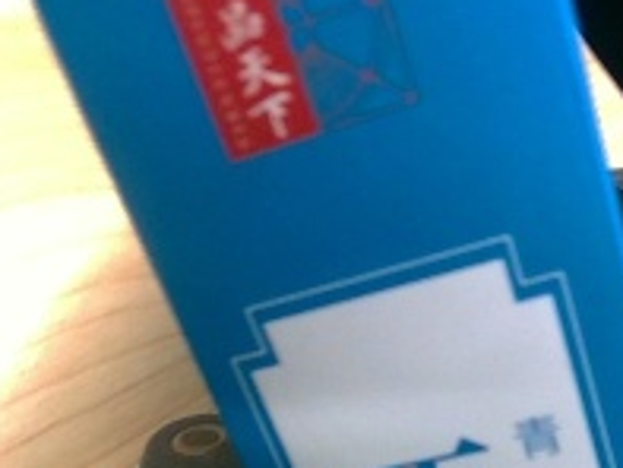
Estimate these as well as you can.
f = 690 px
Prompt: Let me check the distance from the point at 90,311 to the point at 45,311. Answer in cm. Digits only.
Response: 0.9

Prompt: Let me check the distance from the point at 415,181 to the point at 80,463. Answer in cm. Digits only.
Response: 12.5

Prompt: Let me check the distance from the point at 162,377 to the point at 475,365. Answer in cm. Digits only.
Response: 12.8

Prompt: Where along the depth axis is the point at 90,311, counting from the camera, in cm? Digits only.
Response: 16.6

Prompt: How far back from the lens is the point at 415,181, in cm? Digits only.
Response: 4.9

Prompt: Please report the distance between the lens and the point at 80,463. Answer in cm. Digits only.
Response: 14.8

